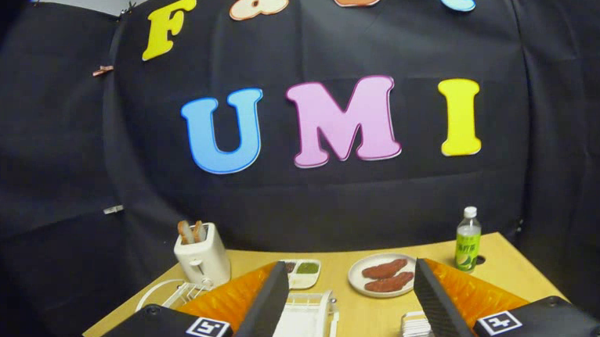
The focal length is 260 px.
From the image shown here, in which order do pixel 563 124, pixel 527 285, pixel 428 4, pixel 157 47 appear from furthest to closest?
1. pixel 157 47
2. pixel 428 4
3. pixel 563 124
4. pixel 527 285

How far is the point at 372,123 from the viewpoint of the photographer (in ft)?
2.441

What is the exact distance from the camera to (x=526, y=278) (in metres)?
0.383

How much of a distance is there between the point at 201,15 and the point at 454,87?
39.57 inches

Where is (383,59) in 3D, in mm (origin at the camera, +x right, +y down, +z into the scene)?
(251, -405, 718)

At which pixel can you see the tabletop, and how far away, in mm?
(370, 324), 432 mm

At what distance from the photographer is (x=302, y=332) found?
1.418 ft

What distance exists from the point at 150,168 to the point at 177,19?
71.0 centimetres

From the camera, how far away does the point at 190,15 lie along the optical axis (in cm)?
79.6

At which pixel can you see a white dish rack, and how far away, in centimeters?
[306, 335], 42.1 centimeters

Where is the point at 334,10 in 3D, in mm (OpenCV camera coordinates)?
(85, -621, 716)

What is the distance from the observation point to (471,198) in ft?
2.440

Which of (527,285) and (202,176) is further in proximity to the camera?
(202,176)

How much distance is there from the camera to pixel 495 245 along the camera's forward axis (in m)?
0.574

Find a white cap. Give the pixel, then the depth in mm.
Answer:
[470, 212], 477 mm

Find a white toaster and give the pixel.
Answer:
[201,255]

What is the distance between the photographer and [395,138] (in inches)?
29.27

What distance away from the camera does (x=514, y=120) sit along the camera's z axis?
0.676 m

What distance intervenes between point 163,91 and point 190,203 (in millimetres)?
495

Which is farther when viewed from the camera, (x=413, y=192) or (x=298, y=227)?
(x=298, y=227)

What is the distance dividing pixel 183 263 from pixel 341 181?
1.776ft
